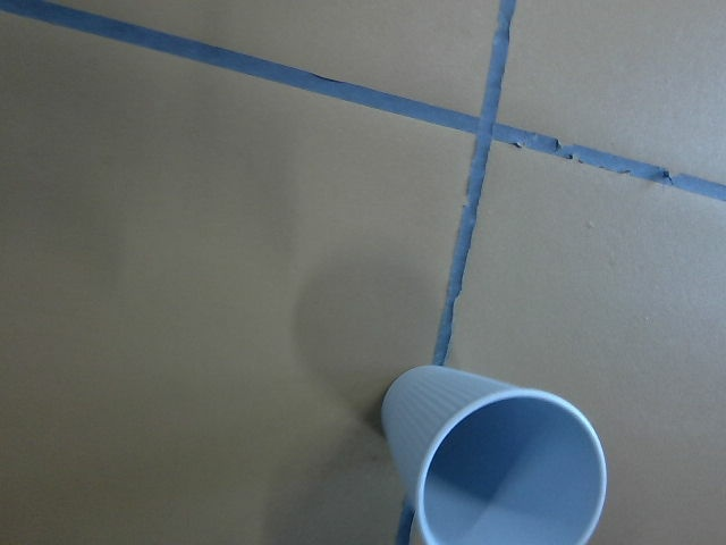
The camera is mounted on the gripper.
How far does the camera sit from the point at [655, 291]? 34 cm.
I want to know how far the point at [660, 49] is from the camera. 33 cm.
Taking 50 cm as the threshold, is the point at [132, 148] beyond it from the camera? No.
